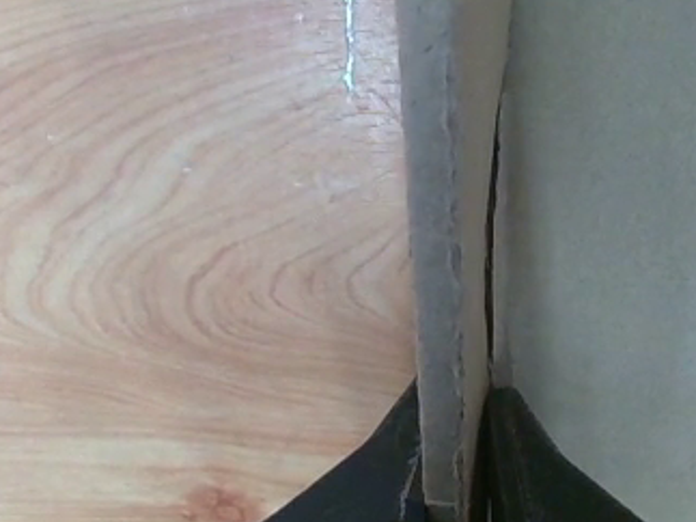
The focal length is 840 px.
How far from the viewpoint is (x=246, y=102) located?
0.135 metres

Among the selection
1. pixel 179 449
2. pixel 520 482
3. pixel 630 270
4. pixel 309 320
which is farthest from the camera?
pixel 179 449

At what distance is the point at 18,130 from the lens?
0.480 feet

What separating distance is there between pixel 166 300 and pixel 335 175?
41mm

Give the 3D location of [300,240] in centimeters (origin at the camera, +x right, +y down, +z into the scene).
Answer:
(-0.8, -0.3, 14.4)

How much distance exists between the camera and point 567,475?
9.5 cm

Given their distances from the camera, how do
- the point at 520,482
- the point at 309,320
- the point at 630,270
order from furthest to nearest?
the point at 309,320
the point at 630,270
the point at 520,482

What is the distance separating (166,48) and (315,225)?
0.116 feet

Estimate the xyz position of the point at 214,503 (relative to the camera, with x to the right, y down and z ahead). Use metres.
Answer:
(-0.027, 0.050, 0.177)

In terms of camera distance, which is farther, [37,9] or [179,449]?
[179,449]

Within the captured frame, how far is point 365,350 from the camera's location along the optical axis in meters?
0.151

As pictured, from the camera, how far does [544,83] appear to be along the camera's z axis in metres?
0.119

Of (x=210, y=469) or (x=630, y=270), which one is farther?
(x=210, y=469)

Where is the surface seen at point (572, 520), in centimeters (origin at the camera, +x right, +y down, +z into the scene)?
(2.3, 2.6, 8.2)

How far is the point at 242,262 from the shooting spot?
14.8cm

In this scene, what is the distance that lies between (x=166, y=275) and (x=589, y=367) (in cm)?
7.5

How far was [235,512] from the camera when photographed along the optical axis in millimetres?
177

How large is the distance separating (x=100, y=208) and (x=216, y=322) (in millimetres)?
28

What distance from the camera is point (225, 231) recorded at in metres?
0.147

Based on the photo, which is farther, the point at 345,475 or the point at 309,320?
the point at 309,320

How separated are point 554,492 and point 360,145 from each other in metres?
0.065

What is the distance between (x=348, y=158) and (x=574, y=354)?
0.050m

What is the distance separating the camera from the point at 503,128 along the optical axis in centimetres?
12.4
